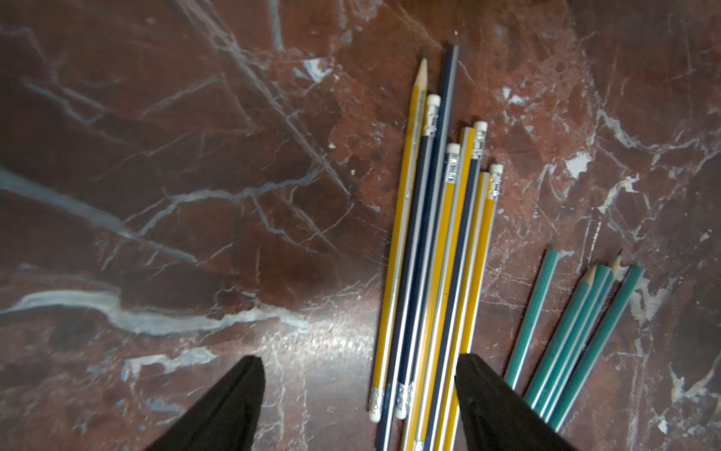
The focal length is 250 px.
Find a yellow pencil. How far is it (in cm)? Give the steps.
Position in the image: (421, 79)
Endpoints: (373, 421), (424, 58)
Size in pixels = sqrt((424 - 373)^2 + (421 - 58)^2) = 367 px
Real size: about 18.6 cm
Distance = focal length * real size / size in pixels = 250 * 18.6 / 367 = 12.7 cm
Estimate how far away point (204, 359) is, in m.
0.12
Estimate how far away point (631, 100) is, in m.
0.17
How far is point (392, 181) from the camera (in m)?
0.13
